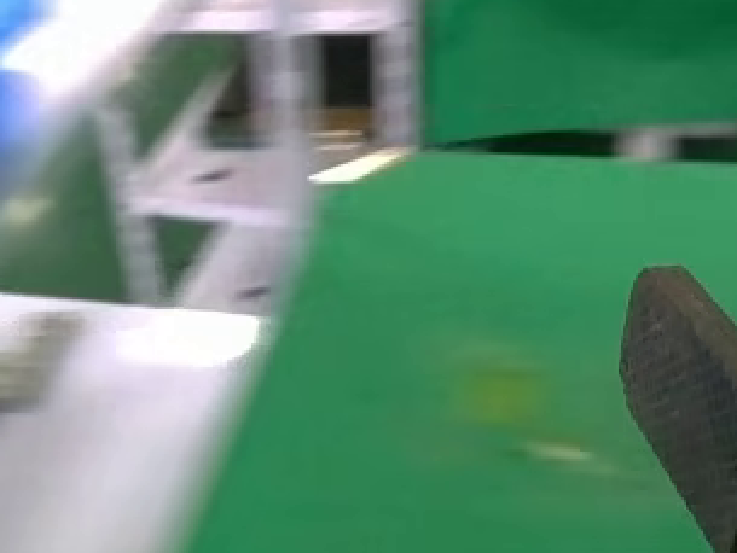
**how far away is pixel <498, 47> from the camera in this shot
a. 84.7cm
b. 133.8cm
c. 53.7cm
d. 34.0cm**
b

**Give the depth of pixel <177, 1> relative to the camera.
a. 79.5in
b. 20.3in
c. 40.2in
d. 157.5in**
b

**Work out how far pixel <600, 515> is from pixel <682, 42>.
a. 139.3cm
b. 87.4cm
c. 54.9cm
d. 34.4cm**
b

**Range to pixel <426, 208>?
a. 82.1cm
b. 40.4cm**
a

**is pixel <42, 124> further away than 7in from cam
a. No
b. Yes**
b

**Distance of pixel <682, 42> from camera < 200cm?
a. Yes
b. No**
a

